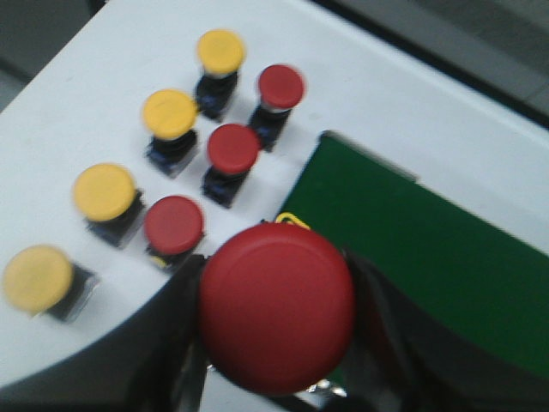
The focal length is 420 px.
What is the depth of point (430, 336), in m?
0.073
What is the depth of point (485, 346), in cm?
28.4
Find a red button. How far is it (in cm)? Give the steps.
Pixel: (277, 296)
Edge pixels: (277, 223), (277, 394)
Span in the image = 394 - 223 = 171 px
Actual span ~ 3.9 cm
Depth = focal length * actual span / span in the image = 420 * 3.9 / 171 = 9.6 cm
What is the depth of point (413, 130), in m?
0.418
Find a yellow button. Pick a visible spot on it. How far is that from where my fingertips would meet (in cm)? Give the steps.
Where the fingertips would meet: pixel (273, 309), depth ~ 11.6 cm
Yellow button: pixel (39, 274), depth ~ 24.9 cm
Forward = object depth - fingertip depth = 24.9 - 11.6 = 13.3 cm
Right of the fingertips ~ -13.7 cm
Down from the fingertips ~ 1.7 cm
Distance = sqrt(forward**2 + right**2 + down**2) = sqrt(13.3**2 + (-13.7)**2 + 1.7**2) = 19.2 cm
